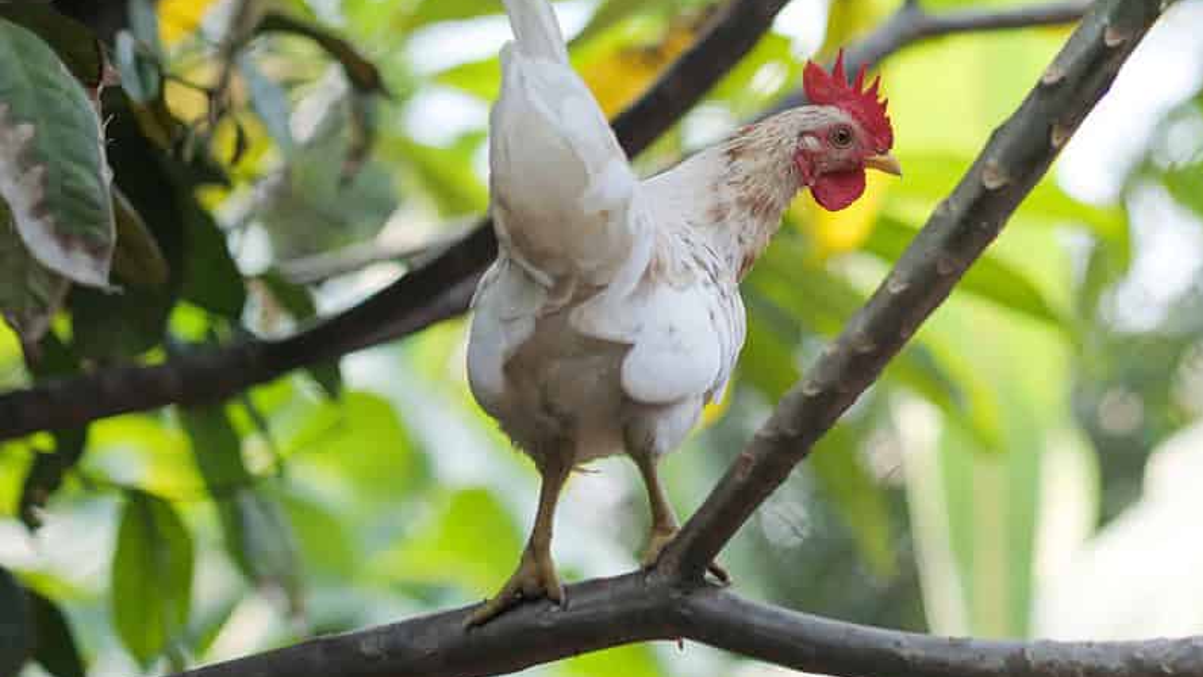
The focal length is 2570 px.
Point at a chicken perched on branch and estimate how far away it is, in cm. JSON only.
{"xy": [627, 265], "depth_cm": 138.0}
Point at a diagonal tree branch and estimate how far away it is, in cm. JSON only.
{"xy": [949, 238], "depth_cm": 132.9}
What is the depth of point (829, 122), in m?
1.595
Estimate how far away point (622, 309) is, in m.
1.393
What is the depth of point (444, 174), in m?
2.652
